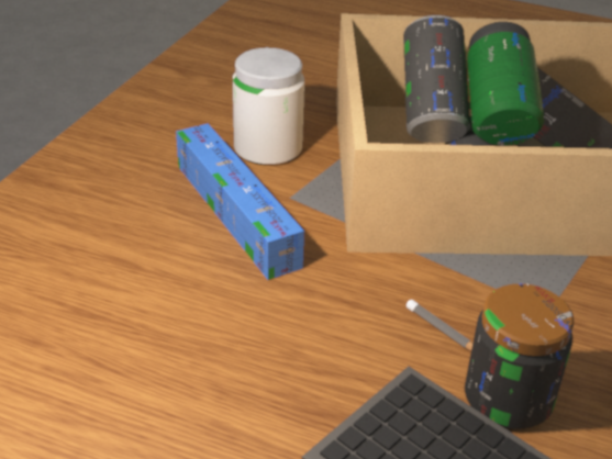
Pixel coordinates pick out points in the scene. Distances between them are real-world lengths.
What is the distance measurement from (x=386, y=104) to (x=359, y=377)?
460 millimetres

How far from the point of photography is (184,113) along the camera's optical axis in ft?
3.559

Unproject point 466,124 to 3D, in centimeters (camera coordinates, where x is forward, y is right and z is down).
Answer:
(90.6, 16.5, -10.8)

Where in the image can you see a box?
(241, 202)

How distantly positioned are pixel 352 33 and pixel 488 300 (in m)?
0.434

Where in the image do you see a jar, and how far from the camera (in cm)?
[503, 85], 86.9 cm

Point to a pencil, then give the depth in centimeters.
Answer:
(440, 325), 79.0 centimeters

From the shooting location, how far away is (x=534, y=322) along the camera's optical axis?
66.4 centimetres

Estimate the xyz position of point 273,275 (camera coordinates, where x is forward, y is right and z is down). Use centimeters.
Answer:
(84.2, -3.1, 4.3)

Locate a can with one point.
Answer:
(436,79)

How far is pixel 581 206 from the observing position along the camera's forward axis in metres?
0.850

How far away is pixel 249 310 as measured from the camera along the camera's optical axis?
0.810 m

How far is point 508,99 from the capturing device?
85.8 cm

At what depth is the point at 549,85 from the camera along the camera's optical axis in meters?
1.015

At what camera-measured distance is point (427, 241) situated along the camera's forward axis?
34.40 inches

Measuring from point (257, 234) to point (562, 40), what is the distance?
478mm

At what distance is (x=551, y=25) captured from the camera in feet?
3.425
